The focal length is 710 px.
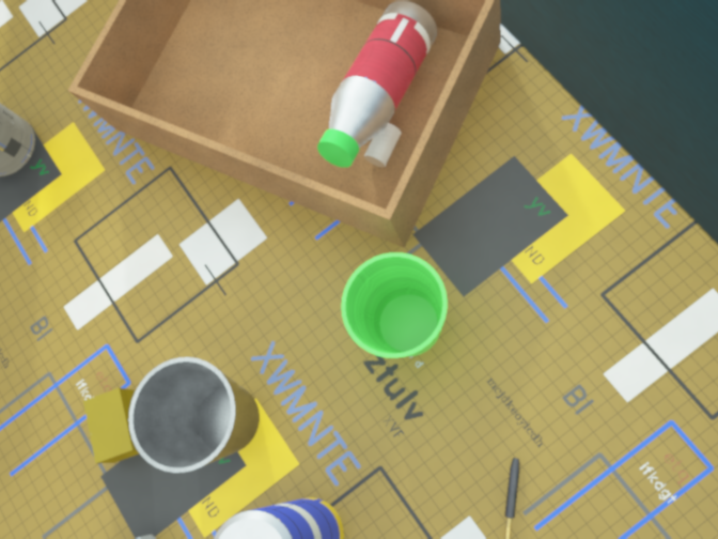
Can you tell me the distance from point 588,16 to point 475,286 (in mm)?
778

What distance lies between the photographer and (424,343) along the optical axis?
1.576 ft

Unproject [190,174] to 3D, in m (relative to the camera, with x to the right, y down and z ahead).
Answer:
(-0.151, -0.085, 0.641)

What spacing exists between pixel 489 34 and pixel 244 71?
0.745 ft

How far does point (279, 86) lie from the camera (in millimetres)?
641

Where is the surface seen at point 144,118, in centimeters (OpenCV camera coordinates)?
(-17.2, -12.1, 57.6)

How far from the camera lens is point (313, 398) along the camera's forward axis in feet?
1.862

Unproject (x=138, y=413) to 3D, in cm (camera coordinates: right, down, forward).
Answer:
(-15.7, 10.3, 51.1)

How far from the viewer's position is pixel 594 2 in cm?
110.4

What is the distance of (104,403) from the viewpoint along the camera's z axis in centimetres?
57.3

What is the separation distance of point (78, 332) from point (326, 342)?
22.3 centimetres

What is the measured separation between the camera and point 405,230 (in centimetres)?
56.3

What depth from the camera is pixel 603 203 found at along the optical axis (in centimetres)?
55.8

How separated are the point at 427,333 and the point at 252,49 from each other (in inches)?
12.23

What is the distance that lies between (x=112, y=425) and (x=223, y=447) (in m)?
0.129

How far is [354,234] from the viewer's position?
0.595 m

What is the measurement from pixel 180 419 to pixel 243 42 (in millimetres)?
344

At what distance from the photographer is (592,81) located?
1294 mm
